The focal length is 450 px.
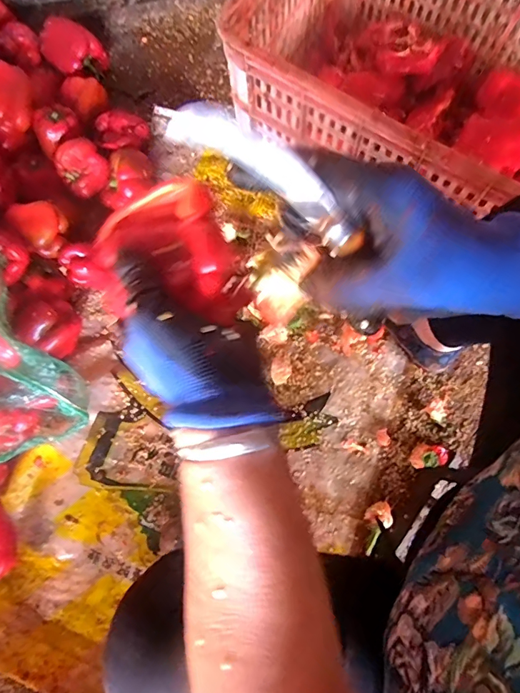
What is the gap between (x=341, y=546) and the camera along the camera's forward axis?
0.674 m

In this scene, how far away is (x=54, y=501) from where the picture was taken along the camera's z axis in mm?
669

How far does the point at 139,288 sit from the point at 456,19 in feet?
2.474

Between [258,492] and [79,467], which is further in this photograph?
[79,467]

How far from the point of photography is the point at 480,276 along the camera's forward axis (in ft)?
0.743

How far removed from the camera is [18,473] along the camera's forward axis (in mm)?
680

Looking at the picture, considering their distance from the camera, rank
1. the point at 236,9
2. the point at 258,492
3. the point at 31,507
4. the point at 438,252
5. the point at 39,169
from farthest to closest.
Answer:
the point at 39,169 → the point at 31,507 → the point at 236,9 → the point at 258,492 → the point at 438,252

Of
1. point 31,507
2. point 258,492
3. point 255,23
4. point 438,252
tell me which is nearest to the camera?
point 438,252

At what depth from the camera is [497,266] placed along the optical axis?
225mm

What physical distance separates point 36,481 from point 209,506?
1.787ft

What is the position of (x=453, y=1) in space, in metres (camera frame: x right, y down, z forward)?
(0.299, -0.533, 0.692)

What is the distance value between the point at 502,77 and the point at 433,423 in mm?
512

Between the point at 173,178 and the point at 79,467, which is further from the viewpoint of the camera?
the point at 173,178

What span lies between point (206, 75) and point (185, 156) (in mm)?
177

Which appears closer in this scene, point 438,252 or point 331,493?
point 438,252

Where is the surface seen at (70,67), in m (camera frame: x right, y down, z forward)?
(-0.339, -0.499, 0.800)

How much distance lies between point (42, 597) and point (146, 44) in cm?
99.3

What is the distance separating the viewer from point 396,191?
212 mm

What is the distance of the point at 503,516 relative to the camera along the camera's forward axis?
0.263 m

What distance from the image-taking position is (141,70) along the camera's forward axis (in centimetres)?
86.1

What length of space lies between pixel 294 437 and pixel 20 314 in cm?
45.5

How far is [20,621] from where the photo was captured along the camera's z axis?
650mm

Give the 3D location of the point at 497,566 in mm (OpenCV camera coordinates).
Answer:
(123, 113, 231)
